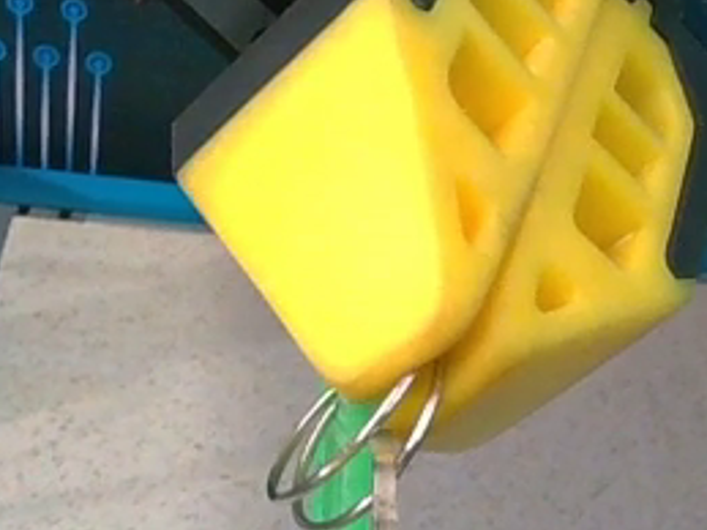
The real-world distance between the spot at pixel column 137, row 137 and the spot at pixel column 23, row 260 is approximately 14.5 centimeters.
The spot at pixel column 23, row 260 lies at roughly 71.3 centimeters from the camera.
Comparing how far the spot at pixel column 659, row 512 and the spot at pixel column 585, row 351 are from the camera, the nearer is the spot at pixel column 585, row 351.
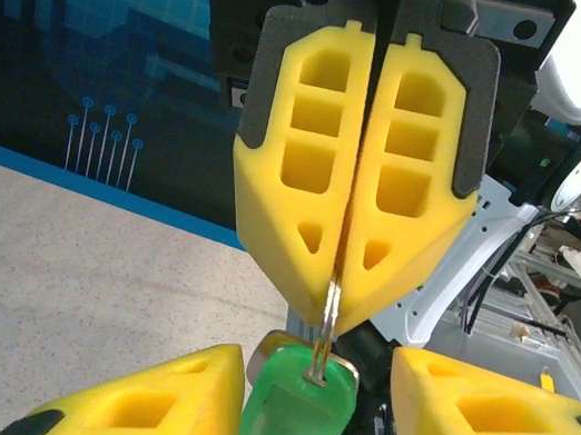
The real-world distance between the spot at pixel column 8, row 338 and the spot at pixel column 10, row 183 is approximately 30.5 centimeters.
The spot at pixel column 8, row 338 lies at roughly 47.2 centimeters from the camera.
